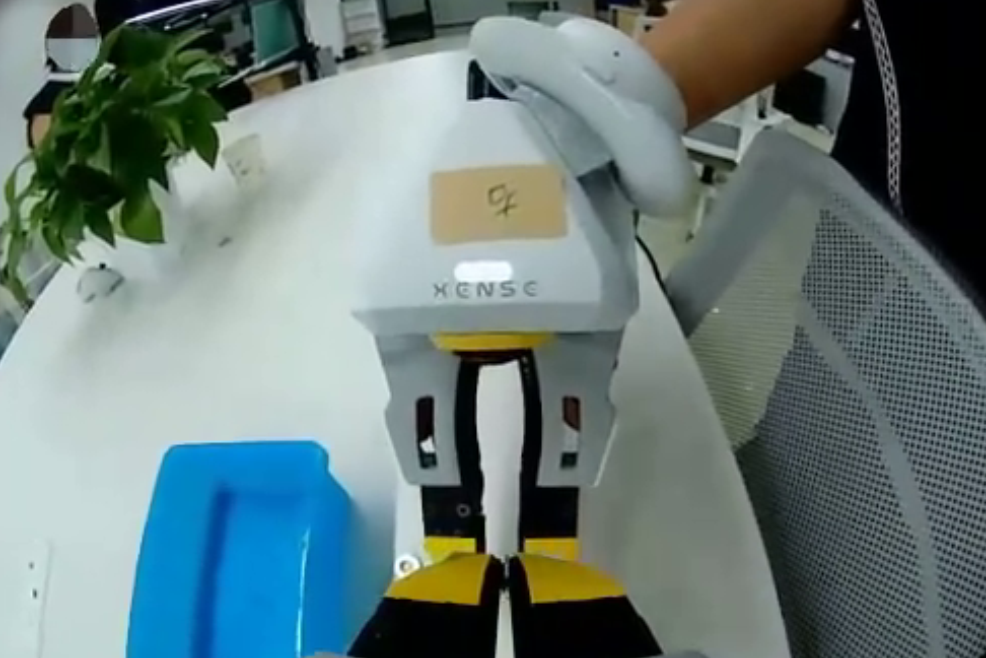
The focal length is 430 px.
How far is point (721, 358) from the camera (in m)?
0.318
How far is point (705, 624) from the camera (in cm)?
17.3
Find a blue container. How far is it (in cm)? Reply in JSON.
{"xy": [242, 573], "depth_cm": 20.2}
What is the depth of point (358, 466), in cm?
25.2
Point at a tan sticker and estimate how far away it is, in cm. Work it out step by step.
Pixel: (489, 202)
Endpoints: (431, 208), (565, 200)
Size in pixels = sqrt((565 - 431)^2 + (208 - 200)^2) = 134 px
Actual size ≈ 2.9 cm
Depth = focal length * actual size / size in pixels = 430 * 2.9 / 134 = 9.3 cm
